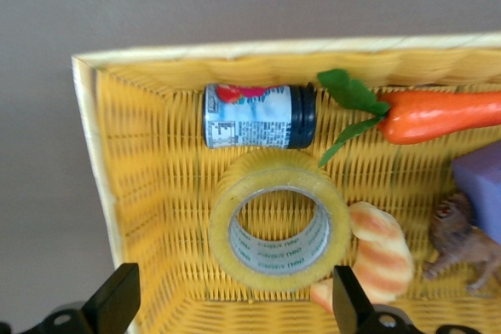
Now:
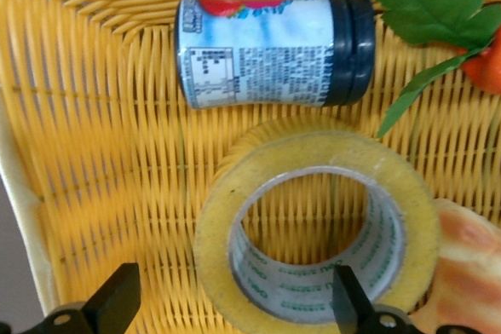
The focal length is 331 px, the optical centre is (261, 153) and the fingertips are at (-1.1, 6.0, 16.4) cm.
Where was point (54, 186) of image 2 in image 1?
[123, 191]
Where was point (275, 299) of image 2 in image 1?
[255, 261]
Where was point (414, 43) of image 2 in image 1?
[347, 107]
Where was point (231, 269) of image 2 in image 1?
[229, 242]
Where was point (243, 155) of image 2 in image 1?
[238, 178]
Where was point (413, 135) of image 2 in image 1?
[347, 161]
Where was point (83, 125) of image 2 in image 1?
[139, 153]
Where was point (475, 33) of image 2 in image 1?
[377, 110]
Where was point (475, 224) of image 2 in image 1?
[378, 219]
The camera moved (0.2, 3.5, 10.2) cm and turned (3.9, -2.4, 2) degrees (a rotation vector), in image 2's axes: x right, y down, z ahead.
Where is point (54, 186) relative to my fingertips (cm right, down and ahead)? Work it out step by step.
Same point in image 1: (123, 191)
Lens distortion: small
Without the rotation = (123, 191) rotated by (-3.9, 2.4, -2) degrees = (139, 218)
Parallax in x = 139 - 54 = 85 px
Pixels from centre = 139 - 261 = -122 px
Depth = (focal length * move right - pixels from centre * move ahead) / parallax = (331 * 0.2 - (-122) * 10.2) / 85 = (66.2 - (-1244.4)) / 85 = 1310.6 / 85 = 15.4 cm
Right of the camera ~ -9.8 cm
Down from the camera ~ 1.6 cm
Offset = (right, down, depth) - fingertips = (-9.8, 1.6, 15.4) - (-1.1, 6.0, 16.4) = (-8.7, -4.4, -1.0) cm
If I closed now, would that point be between the fingertips? no
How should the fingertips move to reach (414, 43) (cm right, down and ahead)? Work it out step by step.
Same point in image 1: (347, 107)
Lens distortion: small
Without the rotation = (347, 107) rotated by (-3.9, 2.4, -2) degrees = (360, 126)
Parallax in y = 126 - 43 = 83 px
Pixels from centre = 126 - 153 = -27 px
Depth = (focal length * move down - pixels from centre * move ahead) / parallax = (331 * 3.5 - (-27) * 10.2) / 83 = (1158.5 - (-275.4)) / 83 = 1433.9 / 83 = 17.3 cm
Right of the camera = (x - centre x) * depth / focal length = (414 - 261) * 17.3 / 331 = 8.0 cm
Down from the camera = (y - centre y) * depth / focal length = (43 - 153) * 17.3 / 331 = -5.7 cm
Offset = (right, down, depth) - fingertips = (8.0, -5.7, 17.3) - (-1.1, 6.0, 16.4) = (9.1, -11.7, 0.9) cm
If I closed now, would that point be between the fingertips? no
